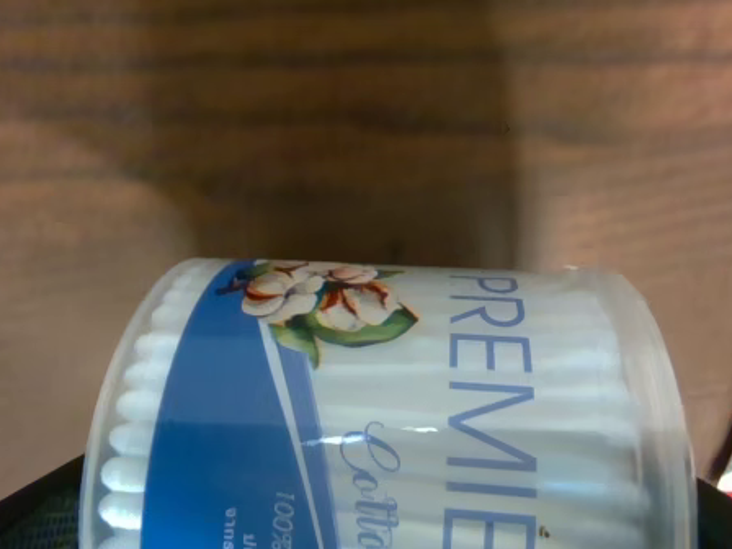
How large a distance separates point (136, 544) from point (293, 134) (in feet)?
0.33

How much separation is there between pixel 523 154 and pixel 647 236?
4.6 cm

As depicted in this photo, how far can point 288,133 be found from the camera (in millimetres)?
135

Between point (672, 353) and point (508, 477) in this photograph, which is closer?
point (508, 477)

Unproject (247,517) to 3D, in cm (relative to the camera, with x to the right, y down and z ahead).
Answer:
(-1.4, 2.9, 6.4)

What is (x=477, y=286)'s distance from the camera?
8.3 centimetres

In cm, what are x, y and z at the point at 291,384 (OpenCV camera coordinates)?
(-1.0, 1.5, 7.0)

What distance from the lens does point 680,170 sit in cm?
14.6

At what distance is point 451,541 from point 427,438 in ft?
0.04

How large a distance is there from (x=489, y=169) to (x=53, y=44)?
0.364 ft

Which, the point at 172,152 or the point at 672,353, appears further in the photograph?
the point at 672,353

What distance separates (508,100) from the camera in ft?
0.45

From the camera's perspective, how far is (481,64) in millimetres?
132

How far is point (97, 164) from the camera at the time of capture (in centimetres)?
13.5

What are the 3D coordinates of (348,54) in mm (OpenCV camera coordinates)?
(-4, -53, 130)

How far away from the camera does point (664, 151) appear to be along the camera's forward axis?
143 mm

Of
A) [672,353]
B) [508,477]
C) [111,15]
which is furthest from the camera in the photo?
[672,353]

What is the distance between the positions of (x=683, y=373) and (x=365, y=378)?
0.14 meters

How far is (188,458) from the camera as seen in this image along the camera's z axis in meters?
0.07

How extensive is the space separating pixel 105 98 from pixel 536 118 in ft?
0.35

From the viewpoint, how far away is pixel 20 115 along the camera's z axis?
0.13 m

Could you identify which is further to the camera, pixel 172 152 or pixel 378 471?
pixel 172 152

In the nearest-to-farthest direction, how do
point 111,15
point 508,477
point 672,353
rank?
point 508,477 → point 111,15 → point 672,353
